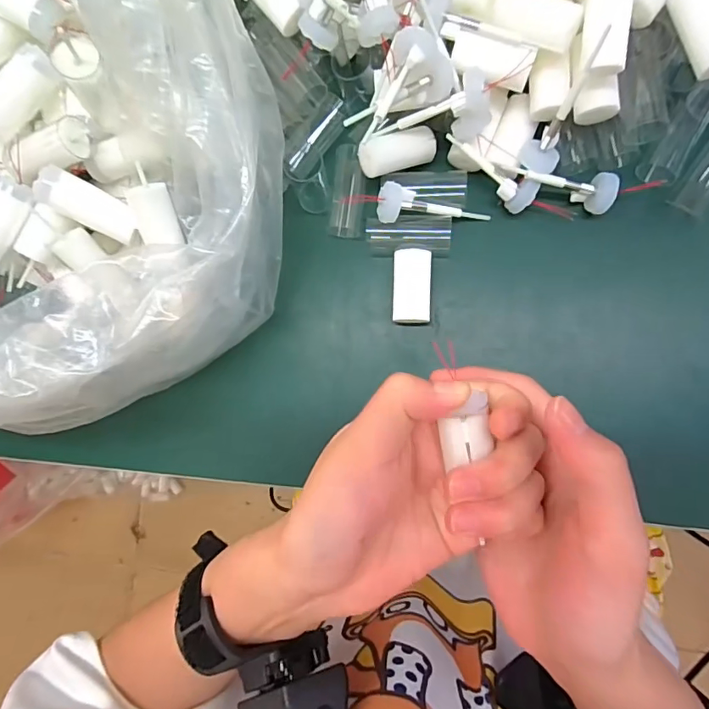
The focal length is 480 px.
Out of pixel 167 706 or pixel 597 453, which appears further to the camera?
pixel 167 706

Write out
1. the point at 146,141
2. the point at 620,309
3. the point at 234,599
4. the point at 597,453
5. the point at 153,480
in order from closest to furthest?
the point at 597,453, the point at 234,599, the point at 146,141, the point at 620,309, the point at 153,480

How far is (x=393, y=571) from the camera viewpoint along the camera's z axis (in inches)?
7.67

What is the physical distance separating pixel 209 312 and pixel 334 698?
193 millimetres

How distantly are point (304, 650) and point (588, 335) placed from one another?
0.226 meters

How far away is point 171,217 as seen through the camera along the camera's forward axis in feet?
0.821

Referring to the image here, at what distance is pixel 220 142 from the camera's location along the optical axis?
221mm

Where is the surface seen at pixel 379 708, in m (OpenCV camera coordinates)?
(0.013, 0.173, 0.229)

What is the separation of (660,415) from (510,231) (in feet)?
0.447

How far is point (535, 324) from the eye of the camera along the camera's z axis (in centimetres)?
27.1

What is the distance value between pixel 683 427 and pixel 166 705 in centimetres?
32.8

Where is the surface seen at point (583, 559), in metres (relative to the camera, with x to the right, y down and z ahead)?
(0.080, 0.071, 0.163)

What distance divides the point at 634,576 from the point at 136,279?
0.739 feet

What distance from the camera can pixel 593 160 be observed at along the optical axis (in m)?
0.262

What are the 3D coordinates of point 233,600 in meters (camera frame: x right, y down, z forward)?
(-0.054, 0.111, 0.213)

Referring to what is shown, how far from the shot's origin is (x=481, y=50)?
0.776 ft

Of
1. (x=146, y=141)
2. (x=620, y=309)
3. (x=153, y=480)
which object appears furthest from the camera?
(x=153, y=480)

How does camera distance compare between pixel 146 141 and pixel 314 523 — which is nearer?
pixel 314 523

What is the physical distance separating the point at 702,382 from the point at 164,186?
1.005 ft

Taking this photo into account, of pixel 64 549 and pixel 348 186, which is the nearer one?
pixel 348 186

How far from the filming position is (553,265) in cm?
27.1

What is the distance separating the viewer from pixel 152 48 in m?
0.210

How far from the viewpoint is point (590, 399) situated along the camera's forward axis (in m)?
0.270
